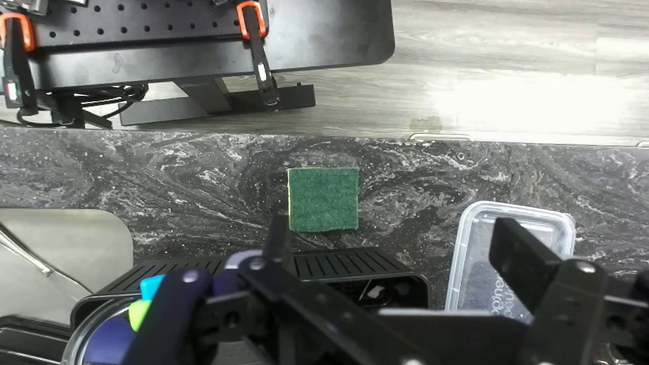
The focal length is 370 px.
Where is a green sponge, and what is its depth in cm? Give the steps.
Location: (323, 199)
Edge pixels: (287, 199), (357, 199)
Size in pixels = 357 - 287 = 70 px
True size: about 8.2 cm
Depth = focal length * true size / size in pixels = 370 * 8.2 / 70 = 43.3 cm
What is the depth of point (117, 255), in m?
0.545
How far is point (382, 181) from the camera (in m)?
0.456
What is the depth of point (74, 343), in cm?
25.7
